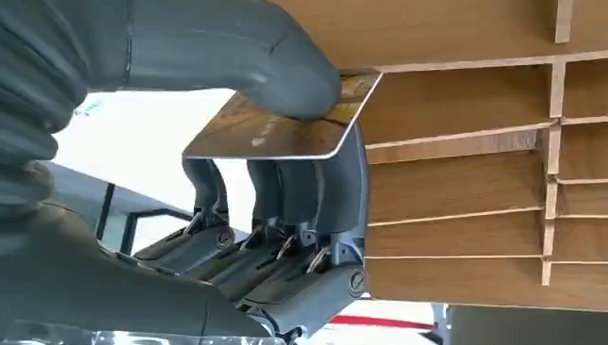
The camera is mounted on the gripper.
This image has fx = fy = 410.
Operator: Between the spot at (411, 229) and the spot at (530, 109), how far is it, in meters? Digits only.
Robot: 0.095
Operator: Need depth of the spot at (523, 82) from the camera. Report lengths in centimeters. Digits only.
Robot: 14.3
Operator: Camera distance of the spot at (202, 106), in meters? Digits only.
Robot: 0.333
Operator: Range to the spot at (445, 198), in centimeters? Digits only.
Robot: 18.5
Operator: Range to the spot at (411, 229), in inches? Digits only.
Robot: 8.4
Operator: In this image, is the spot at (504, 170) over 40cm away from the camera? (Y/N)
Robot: N
